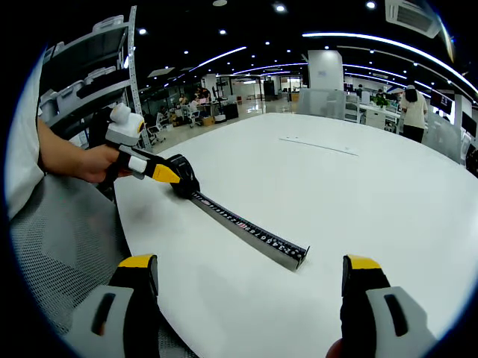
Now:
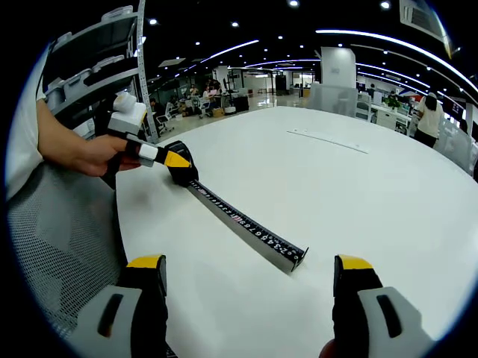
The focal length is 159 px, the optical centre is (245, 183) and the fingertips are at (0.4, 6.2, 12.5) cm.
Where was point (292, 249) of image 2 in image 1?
[295, 248]
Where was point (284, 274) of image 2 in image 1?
[290, 272]
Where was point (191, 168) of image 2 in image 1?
[192, 180]
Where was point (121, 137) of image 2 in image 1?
[115, 148]
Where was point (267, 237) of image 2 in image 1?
[272, 240]
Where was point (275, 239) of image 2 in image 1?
[279, 241]
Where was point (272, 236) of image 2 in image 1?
[276, 239]
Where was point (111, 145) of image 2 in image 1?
[105, 157]
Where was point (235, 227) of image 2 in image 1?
[241, 233]
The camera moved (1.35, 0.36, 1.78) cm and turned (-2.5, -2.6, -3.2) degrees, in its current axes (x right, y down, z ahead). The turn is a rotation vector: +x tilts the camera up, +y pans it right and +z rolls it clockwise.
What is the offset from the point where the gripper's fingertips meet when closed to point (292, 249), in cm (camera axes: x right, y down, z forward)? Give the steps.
In image 1: (295, 248)
Lens distortion: small
With the camera's turn undone = (295, 248) rotated by (2.5, 2.6, 3.2) degrees = (299, 244)
Disparity in x = 299 - 292 = 7 px, too small to triangulate
Depth ~ 15.9 cm
Right of the camera ~ 5.2 cm
Down from the camera ~ 7.2 cm
From the fingertips = (right, down, depth) - fingertips = (5.2, 7.2, 15.9) - (0.4, 6.2, 12.5) = (4.8, 1.0, 3.4) cm
Between the fingers? no
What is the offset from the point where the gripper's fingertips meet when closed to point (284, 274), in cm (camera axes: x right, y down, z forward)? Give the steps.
In image 1: (290, 272)
Lens distortion: too large to triangulate
Depth ~ 15.1 cm
Right of the camera ~ 4.4 cm
Down from the camera ~ 10.1 cm
From the fingertips = (right, down, depth) - fingertips = (4.4, 10.1, 15.1) - (0.4, 6.2, 12.5) = (4.0, 3.9, 2.6) cm
Between the fingers? no
